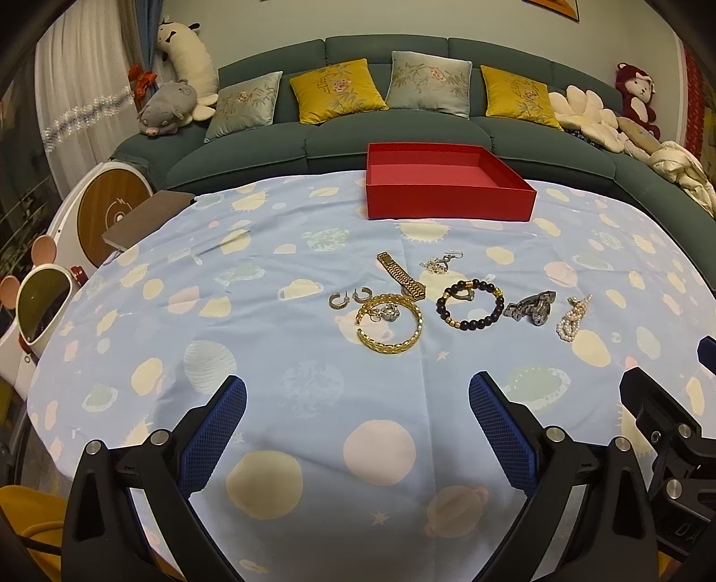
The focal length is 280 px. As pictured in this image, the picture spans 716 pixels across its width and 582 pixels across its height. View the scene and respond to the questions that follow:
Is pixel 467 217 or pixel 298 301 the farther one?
pixel 467 217

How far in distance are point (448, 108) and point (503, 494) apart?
1414 millimetres

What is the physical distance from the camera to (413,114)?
3.241ft

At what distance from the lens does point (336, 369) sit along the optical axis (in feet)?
0.68

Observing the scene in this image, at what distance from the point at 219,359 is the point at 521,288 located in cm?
29.2

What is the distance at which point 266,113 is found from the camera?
109.2 cm

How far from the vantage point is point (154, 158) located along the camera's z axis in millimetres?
908

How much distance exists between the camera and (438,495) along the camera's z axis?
134 millimetres

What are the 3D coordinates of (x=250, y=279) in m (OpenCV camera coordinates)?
(-0.120, -0.024, 0.289)

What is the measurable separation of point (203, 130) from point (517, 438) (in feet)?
5.68

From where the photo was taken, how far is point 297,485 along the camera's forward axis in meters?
0.14

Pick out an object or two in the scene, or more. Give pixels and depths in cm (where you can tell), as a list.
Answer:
- gold watch band (401,274)
- black bead bracelet (471,305)
- brown notebook (148,217): 44.8 cm
- empty red box (448,197): 32.6 cm
- silver earring (441,263): 28.4 cm
- silver watch (531,307): 22.3 cm

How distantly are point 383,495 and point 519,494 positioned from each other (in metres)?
0.09

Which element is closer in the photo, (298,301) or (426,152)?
(298,301)

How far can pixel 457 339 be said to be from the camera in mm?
216

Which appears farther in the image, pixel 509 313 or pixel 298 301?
pixel 298 301

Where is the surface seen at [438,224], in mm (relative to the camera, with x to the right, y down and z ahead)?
(102, -100, 341)

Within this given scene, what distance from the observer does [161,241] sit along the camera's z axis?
39.0cm
